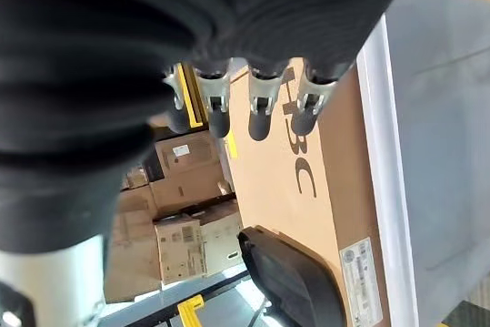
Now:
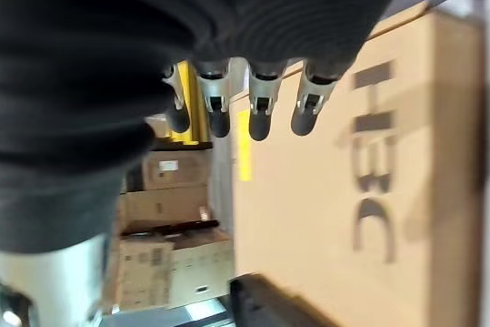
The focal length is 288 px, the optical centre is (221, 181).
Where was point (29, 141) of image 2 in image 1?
on the gripper
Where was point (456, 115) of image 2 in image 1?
[336, 94]
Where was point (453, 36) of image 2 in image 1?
hidden
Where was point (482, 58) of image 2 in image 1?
hidden
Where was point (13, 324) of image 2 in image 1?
on the gripper
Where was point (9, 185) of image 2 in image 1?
on the gripper
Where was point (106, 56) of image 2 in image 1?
on the gripper
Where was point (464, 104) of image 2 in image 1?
[340, 86]
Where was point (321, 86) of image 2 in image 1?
on the gripper
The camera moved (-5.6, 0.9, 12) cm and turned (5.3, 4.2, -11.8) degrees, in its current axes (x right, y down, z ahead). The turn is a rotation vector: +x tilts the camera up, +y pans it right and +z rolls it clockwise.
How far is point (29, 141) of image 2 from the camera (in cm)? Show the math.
In image 1: it moves with the camera, so can't triangulate
Depth ≈ 5.9 cm
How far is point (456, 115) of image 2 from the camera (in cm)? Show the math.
In image 1: (336, 94)
Lens distortion: small
Corrected for the turn = (336, 94) rotated by (-5.3, -4.2, 11.8) degrees = (322, 146)
Disparity in x = 322 − 456 = -134 px
Pixels from centre = 322 − 221 = 101 px
Depth = (focal length × move right − pixels from centre × move ahead) / disparity = (288 × (-5.6) − 101 × 12) / (-134) = (-1612.8 − 1212) / (-134) = -2824.8 / (-134) = 21.1 cm
